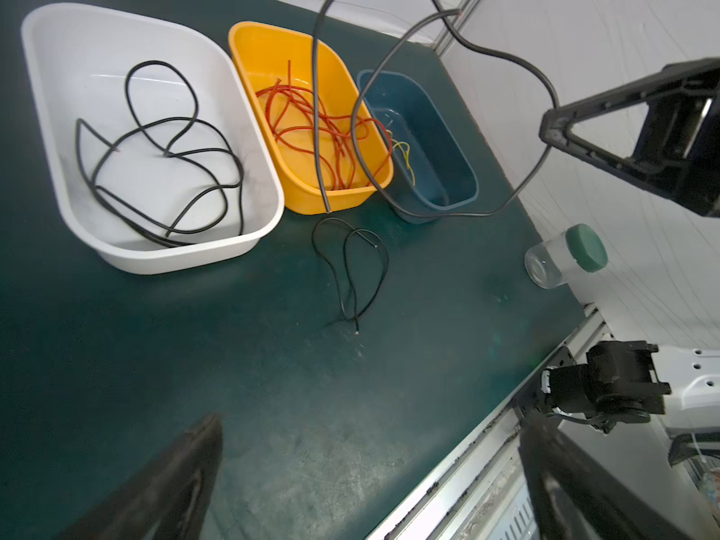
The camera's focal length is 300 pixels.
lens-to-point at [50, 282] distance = 25cm
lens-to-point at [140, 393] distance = 25cm
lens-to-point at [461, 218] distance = 55cm
